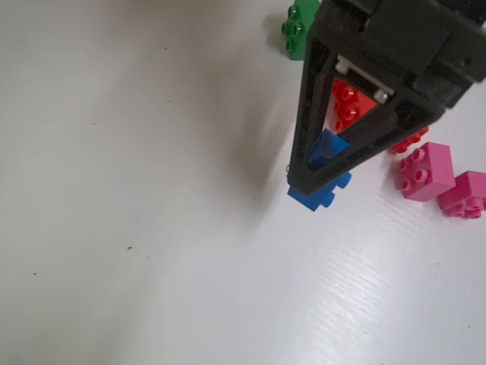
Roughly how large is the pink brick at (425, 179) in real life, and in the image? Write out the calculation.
Physical span ≈ 3.9 cm
Edge pixels: (421, 146), (429, 200)
Span in the image = sqrt((429 - 421)^2 + (200 - 146)^2) = 55 px
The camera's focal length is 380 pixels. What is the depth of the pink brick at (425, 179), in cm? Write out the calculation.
Depth = focal length * physical span / span in the image = 380 * 3.9 / 55 = 26.9 cm
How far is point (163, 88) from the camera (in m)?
0.277
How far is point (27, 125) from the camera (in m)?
0.245
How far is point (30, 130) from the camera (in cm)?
24.4
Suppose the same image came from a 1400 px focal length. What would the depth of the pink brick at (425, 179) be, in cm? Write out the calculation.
Depth = focal length * physical span / span in the image = 1400 * 3.9 / 55 = 99.3 cm
